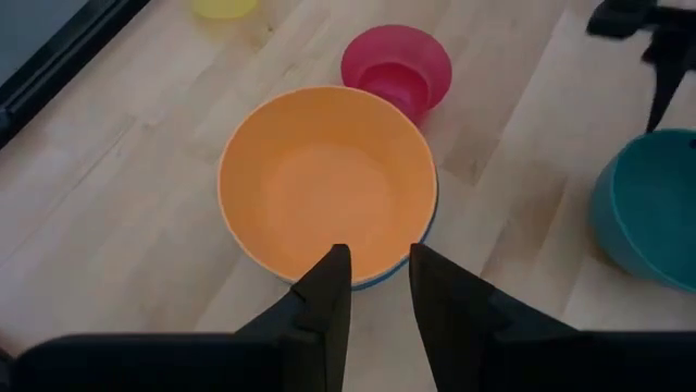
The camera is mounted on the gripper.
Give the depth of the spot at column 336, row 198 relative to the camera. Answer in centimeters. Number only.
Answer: 31.9
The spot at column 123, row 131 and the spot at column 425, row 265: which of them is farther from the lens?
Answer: spot at column 123, row 131
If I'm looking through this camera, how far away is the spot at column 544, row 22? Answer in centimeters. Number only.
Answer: 46.1
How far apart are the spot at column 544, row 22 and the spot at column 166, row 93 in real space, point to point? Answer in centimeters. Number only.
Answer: 49.0
